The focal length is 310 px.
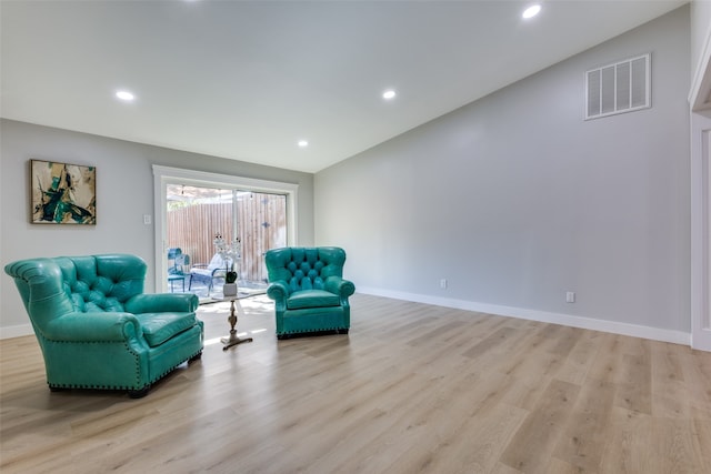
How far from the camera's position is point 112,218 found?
418 centimetres

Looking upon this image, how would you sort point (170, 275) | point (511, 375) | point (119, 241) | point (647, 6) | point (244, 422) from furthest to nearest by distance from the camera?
point (170, 275) > point (119, 241) > point (647, 6) > point (511, 375) > point (244, 422)

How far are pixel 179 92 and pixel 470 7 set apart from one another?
3031 mm

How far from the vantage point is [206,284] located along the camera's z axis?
231 inches

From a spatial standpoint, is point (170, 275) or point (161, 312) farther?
point (170, 275)

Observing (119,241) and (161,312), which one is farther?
(119,241)

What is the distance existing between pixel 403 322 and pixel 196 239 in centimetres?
392

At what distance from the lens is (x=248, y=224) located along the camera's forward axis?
6.06m

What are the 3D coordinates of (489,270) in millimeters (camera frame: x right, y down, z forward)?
(1916, 477, 4449)

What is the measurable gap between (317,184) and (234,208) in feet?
6.27

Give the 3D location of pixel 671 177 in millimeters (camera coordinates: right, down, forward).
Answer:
(3265, -620, 3211)

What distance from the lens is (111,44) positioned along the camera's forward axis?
8.58 ft

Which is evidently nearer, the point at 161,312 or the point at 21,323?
the point at 161,312

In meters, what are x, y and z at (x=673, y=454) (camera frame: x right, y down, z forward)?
(1.66, 1.13, 1.62)

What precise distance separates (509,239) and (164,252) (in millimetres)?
4966

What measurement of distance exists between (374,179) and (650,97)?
377 centimetres

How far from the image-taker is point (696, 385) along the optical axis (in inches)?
91.4

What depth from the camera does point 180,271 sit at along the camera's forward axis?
5.32 meters

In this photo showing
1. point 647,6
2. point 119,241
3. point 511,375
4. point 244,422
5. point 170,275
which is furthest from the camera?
point 170,275

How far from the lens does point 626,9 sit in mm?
3078

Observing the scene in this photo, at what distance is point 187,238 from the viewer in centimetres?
538

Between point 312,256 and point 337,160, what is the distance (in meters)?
2.81

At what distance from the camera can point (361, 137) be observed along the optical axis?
5.29 metres
